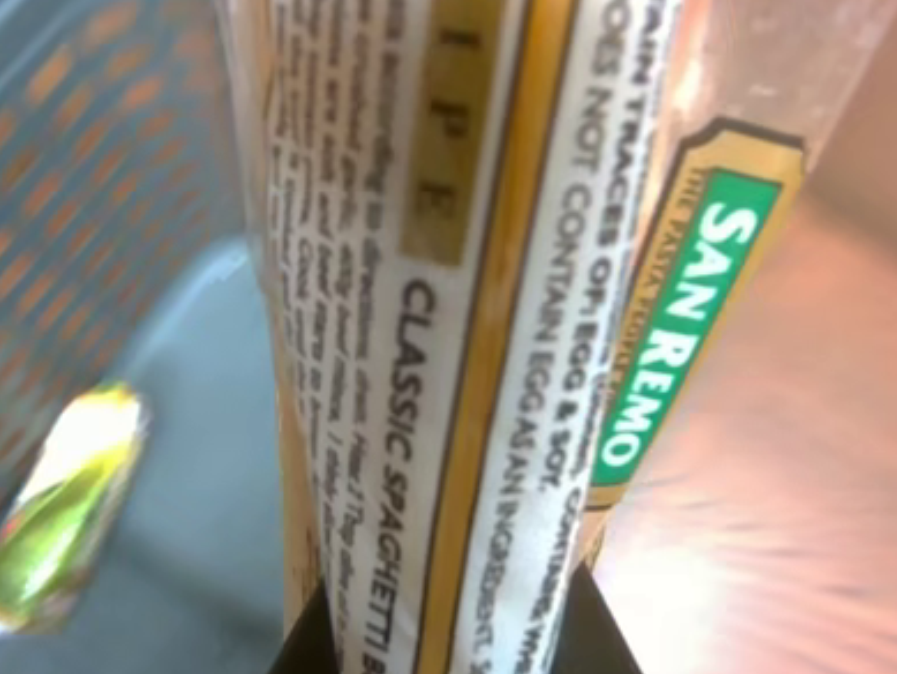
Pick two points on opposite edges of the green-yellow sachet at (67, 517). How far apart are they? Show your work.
Actual size: about 5.6 cm
Edges: (19, 492), (105, 537)
Apparent size = sqrt((105 - 19)^2 + (537 - 492)^2) = 97 px
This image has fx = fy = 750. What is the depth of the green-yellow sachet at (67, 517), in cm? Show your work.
Depth = focal length * actual size / apparent size = 750 * 5.6 / 97 = 43.3 cm
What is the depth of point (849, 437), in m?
0.53
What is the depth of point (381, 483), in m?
0.07
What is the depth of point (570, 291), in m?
0.06
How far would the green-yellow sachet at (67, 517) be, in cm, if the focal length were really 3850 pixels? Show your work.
Depth = focal length * actual size / apparent size = 3850 * 5.6 / 97 = 222.3 cm
